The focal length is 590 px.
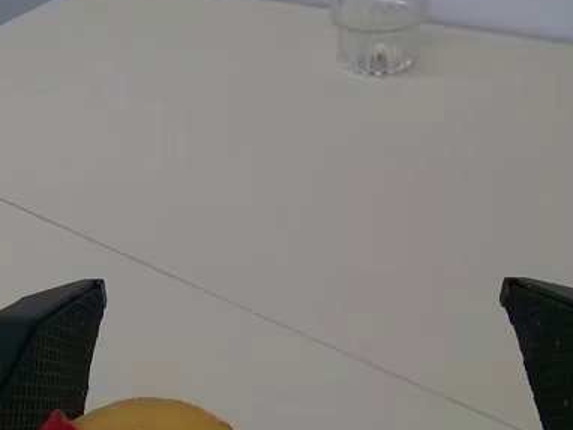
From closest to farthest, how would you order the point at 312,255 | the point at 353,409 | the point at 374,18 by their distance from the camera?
the point at 353,409 < the point at 312,255 < the point at 374,18

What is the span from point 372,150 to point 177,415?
381mm

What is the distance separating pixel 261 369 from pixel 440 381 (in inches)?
3.38

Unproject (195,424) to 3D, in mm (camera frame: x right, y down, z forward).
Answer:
(-10, 24, 66)

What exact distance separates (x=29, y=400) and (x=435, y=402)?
0.238 m

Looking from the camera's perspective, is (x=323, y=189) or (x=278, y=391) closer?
(x=278, y=391)

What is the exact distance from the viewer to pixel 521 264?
33.8 centimetres

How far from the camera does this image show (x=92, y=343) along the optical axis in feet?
0.311

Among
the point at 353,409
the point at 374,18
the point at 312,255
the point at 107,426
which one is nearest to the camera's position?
the point at 107,426

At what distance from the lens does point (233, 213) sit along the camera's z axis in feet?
1.274

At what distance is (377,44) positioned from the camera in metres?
0.506

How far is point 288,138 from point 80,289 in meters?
0.368

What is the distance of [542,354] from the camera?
0.306 feet

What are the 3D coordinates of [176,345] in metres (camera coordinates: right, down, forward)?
(-0.059, 0.069, 0.308)

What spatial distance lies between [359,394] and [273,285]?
8.4 cm

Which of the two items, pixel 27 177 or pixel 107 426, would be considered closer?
pixel 107 426

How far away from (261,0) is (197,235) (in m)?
0.387

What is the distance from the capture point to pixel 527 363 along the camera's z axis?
9.8 cm

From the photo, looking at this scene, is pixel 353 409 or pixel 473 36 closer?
pixel 353 409

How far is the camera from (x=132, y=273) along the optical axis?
350 millimetres

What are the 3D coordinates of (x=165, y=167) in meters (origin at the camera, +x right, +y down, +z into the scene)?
(-0.089, -0.035, 0.432)

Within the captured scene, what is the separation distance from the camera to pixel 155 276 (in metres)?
0.347

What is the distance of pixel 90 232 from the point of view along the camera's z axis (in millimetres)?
380
